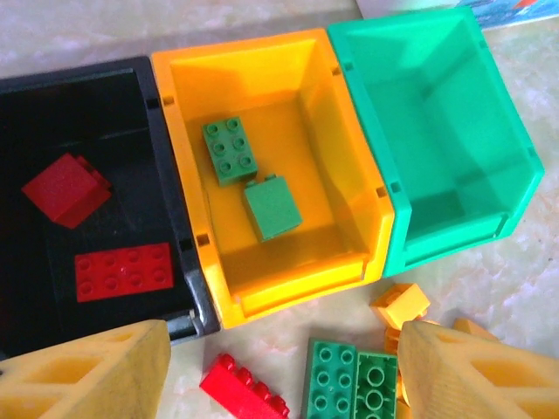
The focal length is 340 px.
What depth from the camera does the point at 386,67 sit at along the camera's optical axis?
0.979 ft

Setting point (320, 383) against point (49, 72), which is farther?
point (320, 383)

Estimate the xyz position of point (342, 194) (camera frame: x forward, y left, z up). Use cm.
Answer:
(26.0, -4.8, 1.1)

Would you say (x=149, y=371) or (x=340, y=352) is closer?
(x=149, y=371)

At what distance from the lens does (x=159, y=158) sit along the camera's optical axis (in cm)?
20.2

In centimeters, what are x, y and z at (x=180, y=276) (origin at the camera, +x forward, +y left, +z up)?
(25.9, 7.5, -5.1)

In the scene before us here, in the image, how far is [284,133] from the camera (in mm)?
298

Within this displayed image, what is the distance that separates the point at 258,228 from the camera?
0.831ft

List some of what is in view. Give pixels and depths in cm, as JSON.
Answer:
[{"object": "orange bin", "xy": [254, 54], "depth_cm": 23.1}, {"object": "black bin", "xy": [88, 83], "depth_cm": 21.0}]

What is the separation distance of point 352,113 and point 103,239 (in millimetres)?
204

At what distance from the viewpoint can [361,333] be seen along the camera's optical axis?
276mm

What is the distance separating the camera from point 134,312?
25.1cm

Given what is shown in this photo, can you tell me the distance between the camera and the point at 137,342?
7.6 centimetres

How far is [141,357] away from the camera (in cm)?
7.7

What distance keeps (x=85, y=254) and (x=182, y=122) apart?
116 mm

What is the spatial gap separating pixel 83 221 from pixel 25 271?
0.05 meters

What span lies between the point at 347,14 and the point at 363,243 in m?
0.24

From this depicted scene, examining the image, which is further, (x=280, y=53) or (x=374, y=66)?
(x=374, y=66)
